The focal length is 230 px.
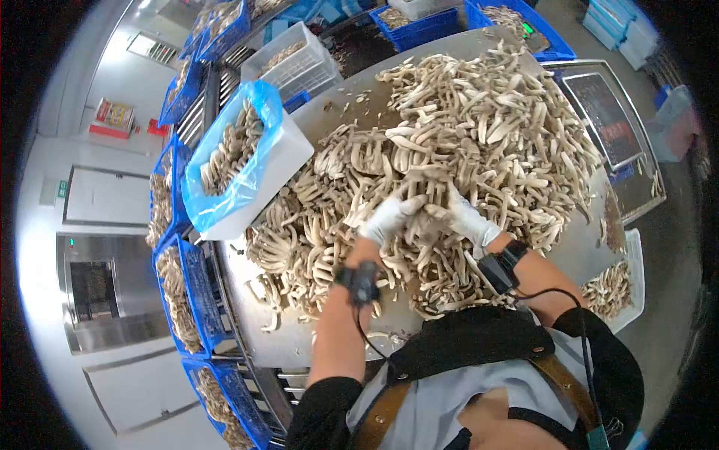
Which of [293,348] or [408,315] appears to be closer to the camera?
[408,315]

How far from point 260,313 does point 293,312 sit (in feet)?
0.51

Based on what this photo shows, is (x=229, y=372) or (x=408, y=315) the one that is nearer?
(x=408, y=315)

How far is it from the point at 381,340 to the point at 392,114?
65.2 centimetres

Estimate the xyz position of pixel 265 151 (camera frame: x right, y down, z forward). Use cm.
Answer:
(-22.0, -17.4, 44.2)

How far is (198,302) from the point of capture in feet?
2.54

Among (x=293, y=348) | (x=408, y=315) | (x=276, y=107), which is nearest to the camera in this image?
(x=276, y=107)

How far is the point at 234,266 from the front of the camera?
0.83 meters

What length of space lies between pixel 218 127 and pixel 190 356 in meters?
1.03

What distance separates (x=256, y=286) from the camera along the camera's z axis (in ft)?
2.40

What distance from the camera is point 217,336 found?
2.664 feet

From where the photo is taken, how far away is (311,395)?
0.819 feet

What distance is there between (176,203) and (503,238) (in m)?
1.25

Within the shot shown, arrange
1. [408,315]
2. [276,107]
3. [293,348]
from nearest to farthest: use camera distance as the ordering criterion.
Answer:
[276,107]
[408,315]
[293,348]

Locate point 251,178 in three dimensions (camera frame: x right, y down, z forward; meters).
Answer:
(-0.264, -0.123, 0.468)

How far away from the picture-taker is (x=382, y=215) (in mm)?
424

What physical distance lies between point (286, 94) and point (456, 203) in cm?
160.7

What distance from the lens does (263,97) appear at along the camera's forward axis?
18.51 inches

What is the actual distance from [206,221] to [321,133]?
0.46 metres

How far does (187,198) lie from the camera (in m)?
0.56

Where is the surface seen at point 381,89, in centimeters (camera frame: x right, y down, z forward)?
(4.7, -45.2, 63.2)

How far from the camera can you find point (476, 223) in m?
0.38
